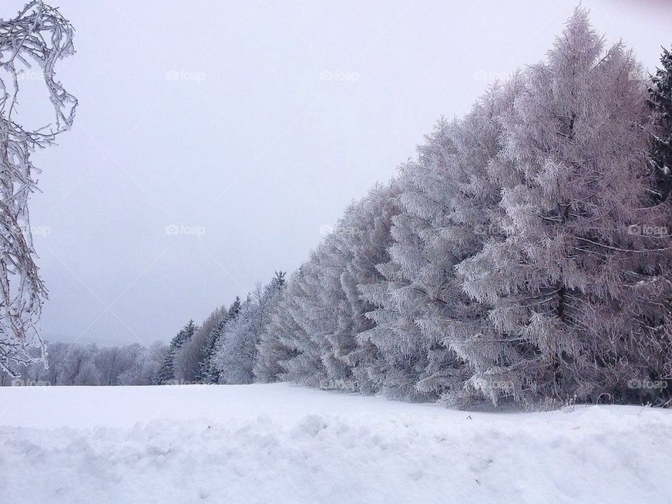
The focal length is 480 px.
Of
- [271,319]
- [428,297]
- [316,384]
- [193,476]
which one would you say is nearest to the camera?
[193,476]

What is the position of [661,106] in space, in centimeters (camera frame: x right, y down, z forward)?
(864, -386, 1303)

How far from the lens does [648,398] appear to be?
11.2 metres

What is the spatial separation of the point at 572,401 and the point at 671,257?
4542mm

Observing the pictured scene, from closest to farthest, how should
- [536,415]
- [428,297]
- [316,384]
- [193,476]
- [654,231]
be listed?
[193,476] → [536,415] → [654,231] → [428,297] → [316,384]

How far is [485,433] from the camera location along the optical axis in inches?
246

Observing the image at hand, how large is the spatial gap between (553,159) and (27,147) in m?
10.6

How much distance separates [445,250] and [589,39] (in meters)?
6.44

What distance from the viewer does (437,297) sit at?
1383 cm

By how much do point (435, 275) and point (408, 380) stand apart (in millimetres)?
3700

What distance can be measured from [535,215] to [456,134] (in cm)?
452

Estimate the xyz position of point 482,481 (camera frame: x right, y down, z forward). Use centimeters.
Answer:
(159, 250, 530)

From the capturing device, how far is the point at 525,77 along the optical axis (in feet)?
46.2

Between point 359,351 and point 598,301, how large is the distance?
8875mm

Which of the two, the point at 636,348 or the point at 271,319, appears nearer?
the point at 636,348

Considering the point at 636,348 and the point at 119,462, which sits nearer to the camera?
the point at 119,462

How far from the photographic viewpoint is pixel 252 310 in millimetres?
35922

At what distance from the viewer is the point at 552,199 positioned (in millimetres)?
11683

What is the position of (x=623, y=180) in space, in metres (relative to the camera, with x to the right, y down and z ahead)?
(6.65, -1.65, 11.36)

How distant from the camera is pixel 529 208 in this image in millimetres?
11283

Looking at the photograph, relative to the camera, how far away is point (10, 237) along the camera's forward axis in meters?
5.32

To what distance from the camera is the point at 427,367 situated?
14130 millimetres

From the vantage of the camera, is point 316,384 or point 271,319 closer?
point 316,384
